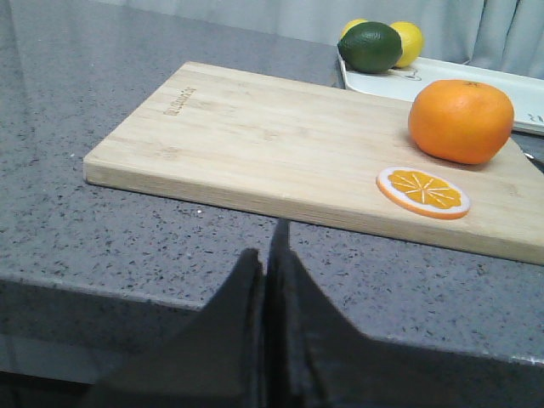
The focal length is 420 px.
pixel (168, 156) distance from lens:
262mm
range delta pixel (109, 183) minus pixel (133, 343):
57mm
farther from lens, pixel (229, 171) or pixel (353, 289):
Pixel (229, 171)
